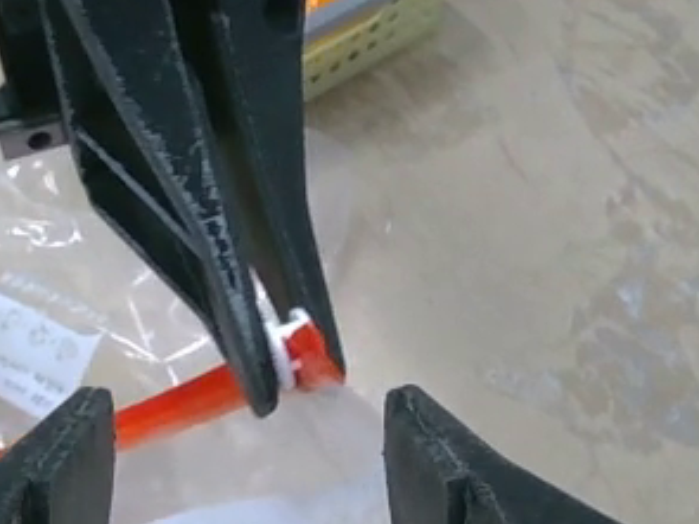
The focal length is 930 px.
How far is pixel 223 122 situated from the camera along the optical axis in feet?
0.628

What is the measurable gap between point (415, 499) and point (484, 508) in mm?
28

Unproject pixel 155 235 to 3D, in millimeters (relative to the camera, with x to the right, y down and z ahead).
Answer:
(-46, -6, 218)

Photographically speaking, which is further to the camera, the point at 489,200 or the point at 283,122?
the point at 489,200

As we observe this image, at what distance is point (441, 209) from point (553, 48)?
0.498ft

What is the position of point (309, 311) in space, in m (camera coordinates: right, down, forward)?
(-0.009, 0.011, 0.196)

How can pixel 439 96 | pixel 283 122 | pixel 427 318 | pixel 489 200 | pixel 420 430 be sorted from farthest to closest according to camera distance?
pixel 439 96, pixel 489 200, pixel 427 318, pixel 283 122, pixel 420 430

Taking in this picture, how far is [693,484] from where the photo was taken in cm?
47.3

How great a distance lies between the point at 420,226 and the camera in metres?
0.550

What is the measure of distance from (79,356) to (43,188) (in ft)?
0.438

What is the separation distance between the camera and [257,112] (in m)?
0.188

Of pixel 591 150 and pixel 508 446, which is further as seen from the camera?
pixel 591 150

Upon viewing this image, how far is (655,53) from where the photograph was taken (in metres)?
0.629

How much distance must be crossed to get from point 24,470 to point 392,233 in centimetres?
45.2

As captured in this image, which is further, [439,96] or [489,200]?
[439,96]

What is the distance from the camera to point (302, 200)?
7.69 inches

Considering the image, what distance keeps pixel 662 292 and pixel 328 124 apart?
0.220 metres

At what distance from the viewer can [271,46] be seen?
0.187m

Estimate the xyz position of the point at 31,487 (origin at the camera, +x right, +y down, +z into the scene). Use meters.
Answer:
(-0.034, 0.024, 0.096)

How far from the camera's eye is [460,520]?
3.79 inches

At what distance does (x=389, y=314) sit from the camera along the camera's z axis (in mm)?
519

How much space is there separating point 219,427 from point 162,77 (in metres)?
0.088

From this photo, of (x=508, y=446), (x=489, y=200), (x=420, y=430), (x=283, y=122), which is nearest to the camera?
(x=420, y=430)
